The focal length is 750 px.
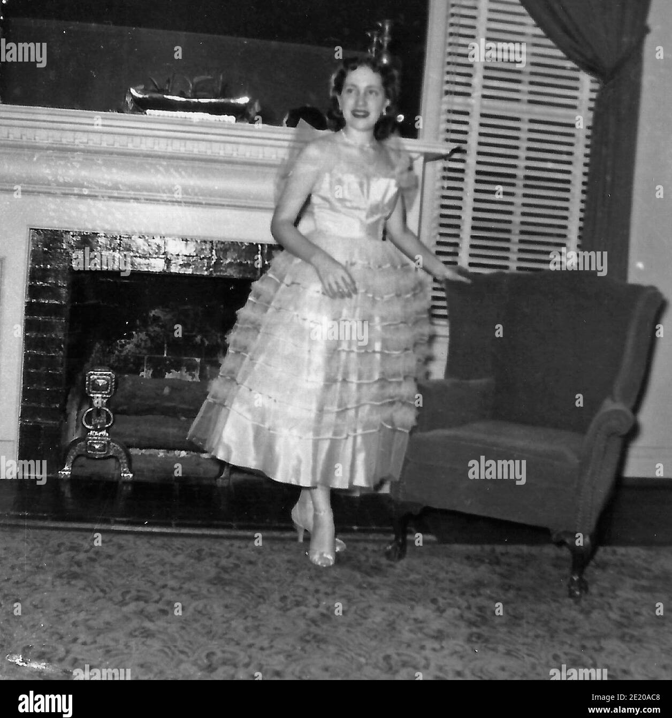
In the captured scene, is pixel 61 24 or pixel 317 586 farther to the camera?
pixel 61 24

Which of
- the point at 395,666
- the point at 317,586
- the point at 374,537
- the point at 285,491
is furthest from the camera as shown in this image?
the point at 285,491

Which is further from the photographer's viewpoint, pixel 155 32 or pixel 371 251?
pixel 155 32

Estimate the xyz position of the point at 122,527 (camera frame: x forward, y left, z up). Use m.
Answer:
(3.06, 0.87, -0.69)

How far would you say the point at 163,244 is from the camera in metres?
4.04

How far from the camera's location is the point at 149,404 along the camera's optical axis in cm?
424

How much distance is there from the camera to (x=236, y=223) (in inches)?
160

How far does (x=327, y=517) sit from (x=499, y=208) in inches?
94.5

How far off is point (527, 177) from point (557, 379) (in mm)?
1762

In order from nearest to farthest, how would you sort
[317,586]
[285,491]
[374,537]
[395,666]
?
1. [395,666]
2. [317,586]
3. [374,537]
4. [285,491]

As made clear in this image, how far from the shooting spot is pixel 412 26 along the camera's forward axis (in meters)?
4.43

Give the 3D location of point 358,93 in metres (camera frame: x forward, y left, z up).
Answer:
(2.68, -0.08, 0.95)

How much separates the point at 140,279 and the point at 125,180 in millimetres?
636

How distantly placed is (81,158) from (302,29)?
150cm

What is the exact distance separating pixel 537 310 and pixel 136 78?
2.72 metres

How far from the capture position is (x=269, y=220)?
13.4ft

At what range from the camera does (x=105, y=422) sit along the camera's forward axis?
13.0ft

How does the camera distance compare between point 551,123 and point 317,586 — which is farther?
point 551,123

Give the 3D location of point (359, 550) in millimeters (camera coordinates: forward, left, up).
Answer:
(2928, -91, -746)

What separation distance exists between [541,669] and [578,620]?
41 cm

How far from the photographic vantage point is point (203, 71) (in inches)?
173

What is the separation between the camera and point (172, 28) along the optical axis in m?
4.33

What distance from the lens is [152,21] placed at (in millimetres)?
4244
